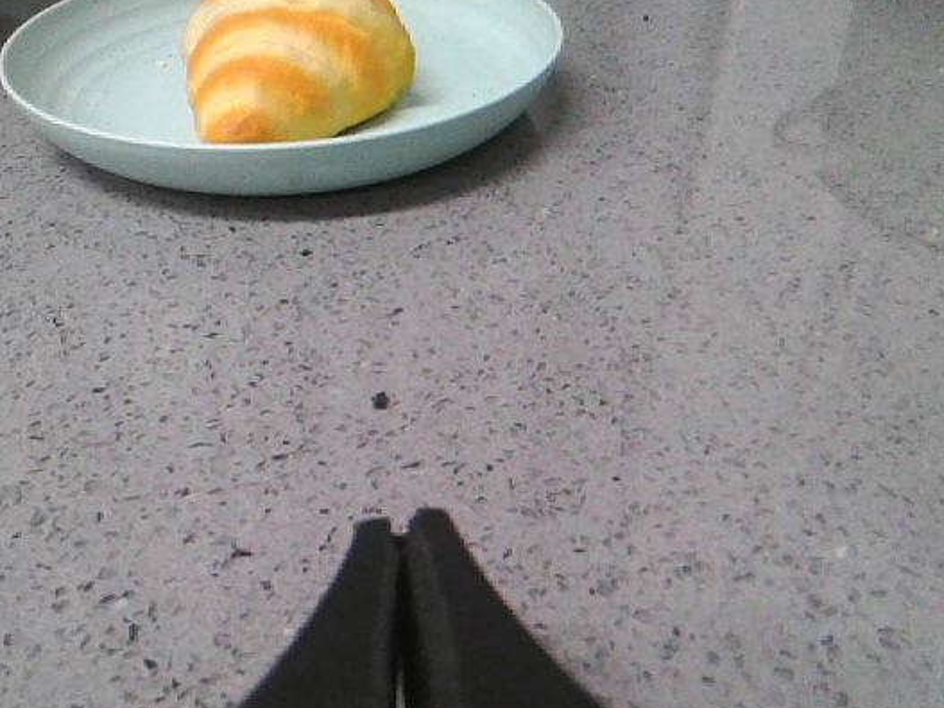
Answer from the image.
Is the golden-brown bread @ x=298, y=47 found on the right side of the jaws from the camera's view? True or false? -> False
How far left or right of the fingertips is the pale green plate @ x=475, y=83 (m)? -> Best guess: 0.029 m to the right.
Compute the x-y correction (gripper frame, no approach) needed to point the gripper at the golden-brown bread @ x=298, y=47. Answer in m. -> You'd move 0.034 m to the left and 0.060 m up.
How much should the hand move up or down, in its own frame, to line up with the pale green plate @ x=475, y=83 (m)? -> For the arm to point straight at the pale green plate @ x=475, y=83, its up/down shift in the gripper frame is 0.045 m up.
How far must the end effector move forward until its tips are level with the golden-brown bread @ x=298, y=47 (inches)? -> About 8.1 in, forward only.
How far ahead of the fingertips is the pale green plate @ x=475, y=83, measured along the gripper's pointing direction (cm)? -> It's 25.8 cm.
